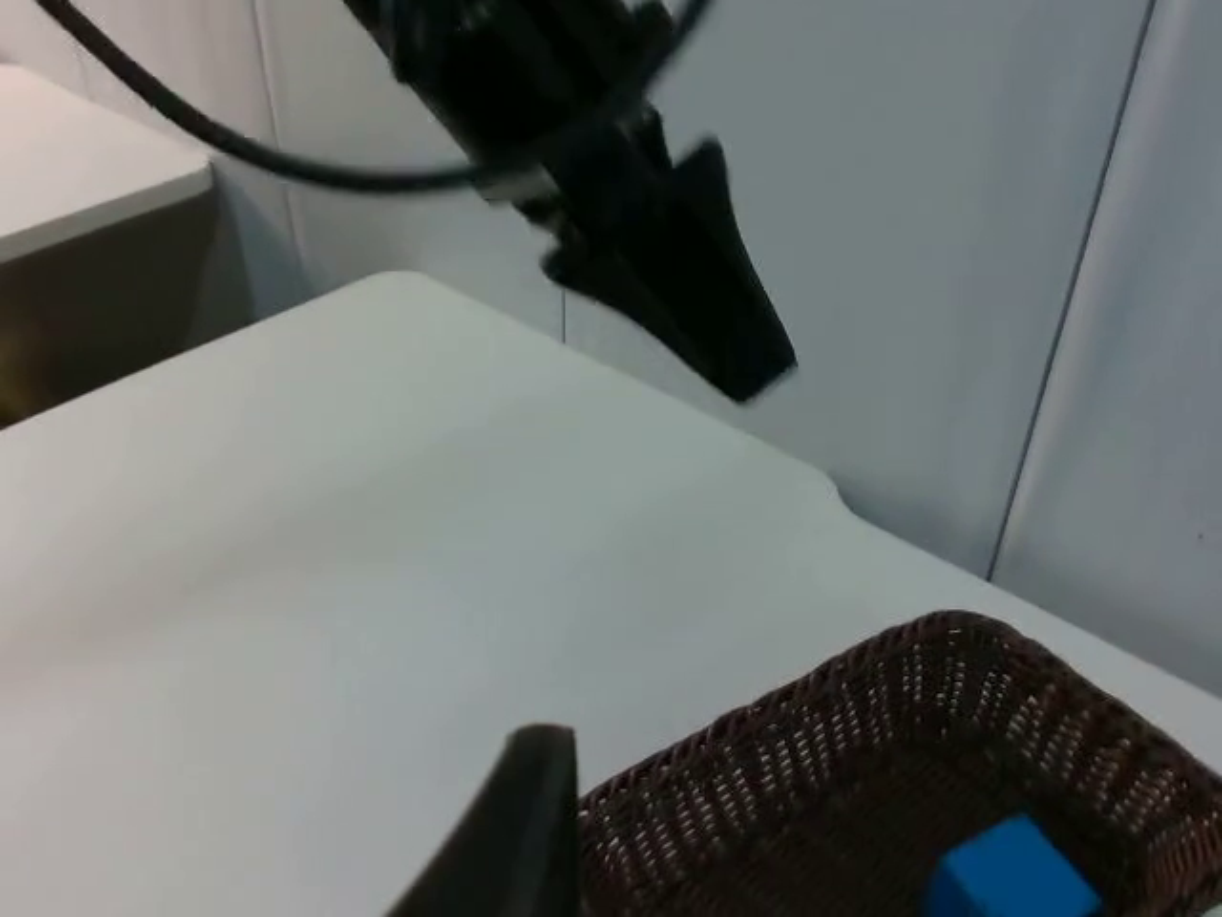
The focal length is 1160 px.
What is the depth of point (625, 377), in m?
0.949
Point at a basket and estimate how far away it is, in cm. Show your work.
Position in the image: (764, 767)
Edge pixels: (640, 764), (1201, 764)
Size in the image = 1201 - 640 = 561 px
True size ~ 26.3 cm
Distance = focal length * true size / size in the image = 1160 * 26.3 / 561 = 54.4 cm
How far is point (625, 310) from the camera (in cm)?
31.3
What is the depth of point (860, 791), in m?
0.604
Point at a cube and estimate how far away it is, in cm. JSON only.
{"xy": [1011, 881], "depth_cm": 50.2}
